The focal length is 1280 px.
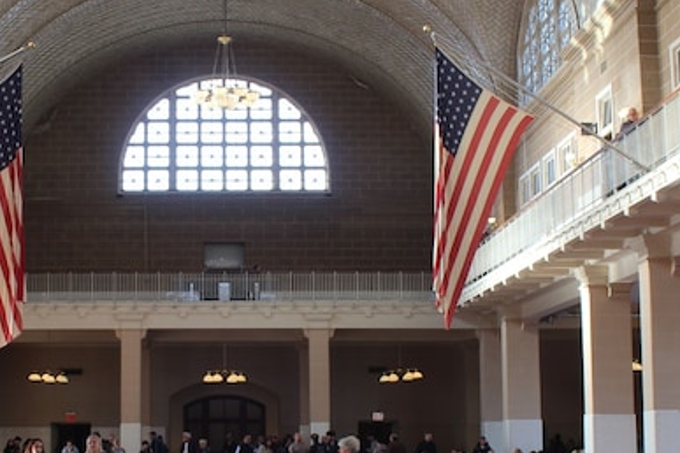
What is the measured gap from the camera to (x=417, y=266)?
130 ft

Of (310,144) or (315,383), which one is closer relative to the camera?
(315,383)

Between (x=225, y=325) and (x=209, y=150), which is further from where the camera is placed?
(x=209, y=150)

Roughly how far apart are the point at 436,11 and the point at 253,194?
1049cm

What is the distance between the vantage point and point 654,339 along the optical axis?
20.8 metres

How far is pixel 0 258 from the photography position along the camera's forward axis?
678 inches

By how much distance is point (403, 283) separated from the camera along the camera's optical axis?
3577 centimetres

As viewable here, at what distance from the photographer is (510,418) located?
100 ft

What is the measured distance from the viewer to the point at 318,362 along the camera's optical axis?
33384mm

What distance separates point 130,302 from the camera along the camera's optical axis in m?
33.1

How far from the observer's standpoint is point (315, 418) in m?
33.0

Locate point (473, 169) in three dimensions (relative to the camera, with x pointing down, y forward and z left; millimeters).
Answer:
(-731, 16875, -1713)

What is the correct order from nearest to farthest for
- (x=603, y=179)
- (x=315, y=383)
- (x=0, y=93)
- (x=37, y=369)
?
(x=0, y=93) → (x=603, y=179) → (x=315, y=383) → (x=37, y=369)

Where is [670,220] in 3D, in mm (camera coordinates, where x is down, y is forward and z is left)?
(-76, 19513, -4859)

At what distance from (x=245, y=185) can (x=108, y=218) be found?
4.41 metres

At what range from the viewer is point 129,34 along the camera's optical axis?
38.2 m

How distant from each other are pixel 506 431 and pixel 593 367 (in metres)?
7.04

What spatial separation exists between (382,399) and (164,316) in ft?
32.7

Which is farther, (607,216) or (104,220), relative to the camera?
(104,220)

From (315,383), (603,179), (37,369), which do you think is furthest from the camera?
(37,369)

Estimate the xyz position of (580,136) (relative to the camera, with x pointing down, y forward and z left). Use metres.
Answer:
(-1.76, 25.80, -4.69)

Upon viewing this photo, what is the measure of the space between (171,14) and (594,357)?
18.9 metres

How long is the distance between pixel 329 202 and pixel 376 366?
213 inches
